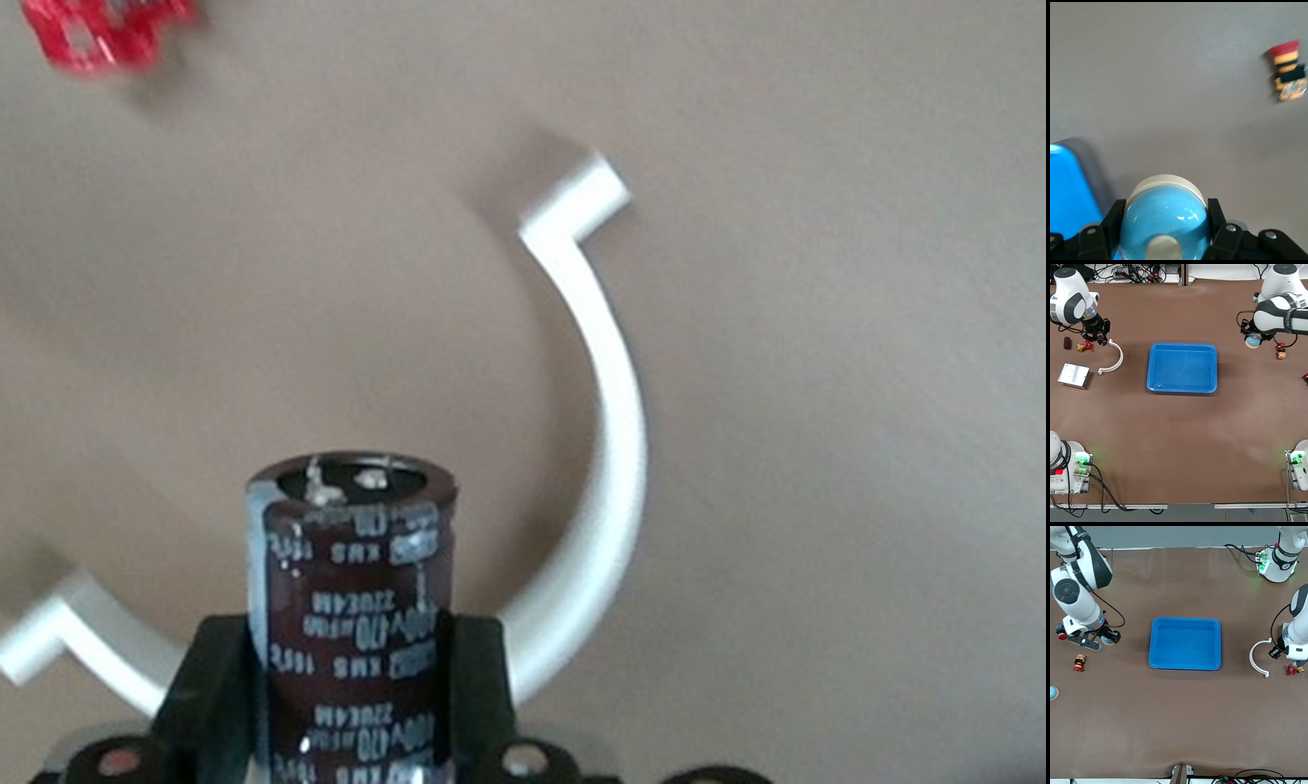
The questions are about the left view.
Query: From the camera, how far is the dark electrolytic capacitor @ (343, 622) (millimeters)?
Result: about 146 millimeters
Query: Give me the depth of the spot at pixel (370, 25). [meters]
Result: about 0.250 meters
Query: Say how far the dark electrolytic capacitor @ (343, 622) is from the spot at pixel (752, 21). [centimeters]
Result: about 17.9 centimeters
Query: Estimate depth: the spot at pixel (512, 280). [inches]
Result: about 10.6 inches
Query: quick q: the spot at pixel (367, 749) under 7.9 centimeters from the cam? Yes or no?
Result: no
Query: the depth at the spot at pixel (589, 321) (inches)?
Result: about 9.7 inches
